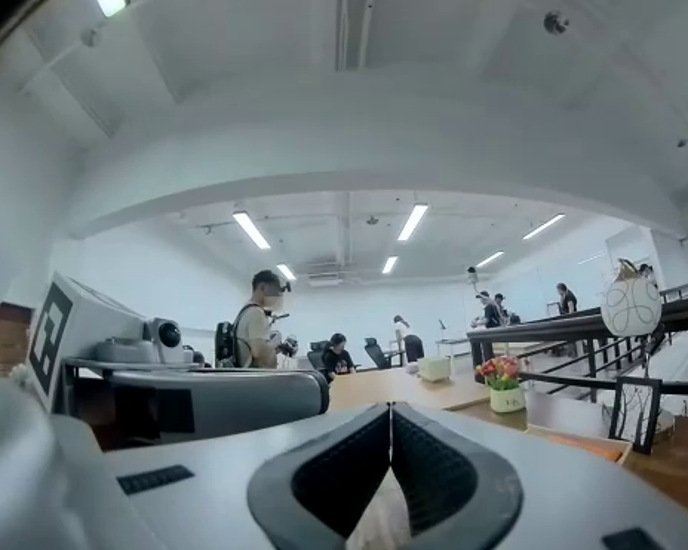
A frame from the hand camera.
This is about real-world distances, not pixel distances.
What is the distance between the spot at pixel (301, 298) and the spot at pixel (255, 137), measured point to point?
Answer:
Around 3.82 m
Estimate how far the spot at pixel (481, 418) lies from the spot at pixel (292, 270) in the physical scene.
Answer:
Around 4.96 m
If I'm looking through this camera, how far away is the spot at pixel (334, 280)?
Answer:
Around 5.06 m
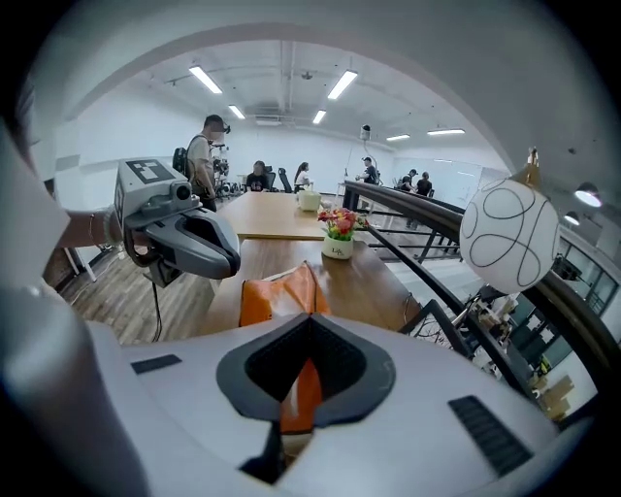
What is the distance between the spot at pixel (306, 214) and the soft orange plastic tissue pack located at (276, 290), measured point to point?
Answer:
Around 0.92 m
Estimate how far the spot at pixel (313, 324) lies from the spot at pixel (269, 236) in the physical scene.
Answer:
Around 0.61 m
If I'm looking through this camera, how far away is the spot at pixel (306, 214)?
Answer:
Around 1.02 m
